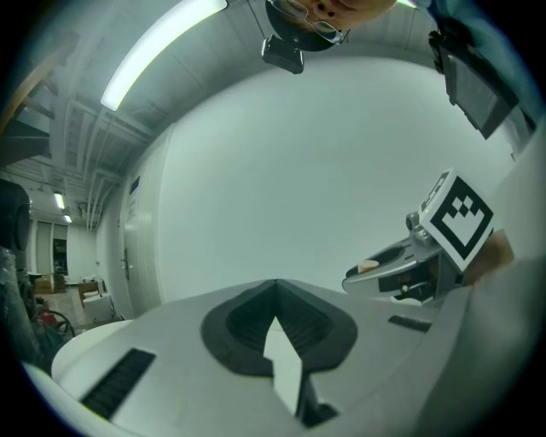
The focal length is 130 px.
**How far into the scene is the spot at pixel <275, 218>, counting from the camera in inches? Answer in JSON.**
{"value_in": 13}

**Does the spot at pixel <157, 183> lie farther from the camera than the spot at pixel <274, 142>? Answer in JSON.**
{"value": true}

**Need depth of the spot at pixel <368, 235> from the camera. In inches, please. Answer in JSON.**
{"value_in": 11}

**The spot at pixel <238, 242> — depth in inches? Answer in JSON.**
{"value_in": 14}

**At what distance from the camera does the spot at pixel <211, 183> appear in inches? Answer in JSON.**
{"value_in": 15}

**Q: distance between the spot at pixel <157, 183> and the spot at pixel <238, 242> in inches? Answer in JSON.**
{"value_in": 20}

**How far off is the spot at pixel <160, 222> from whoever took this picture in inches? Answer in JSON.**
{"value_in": 17}

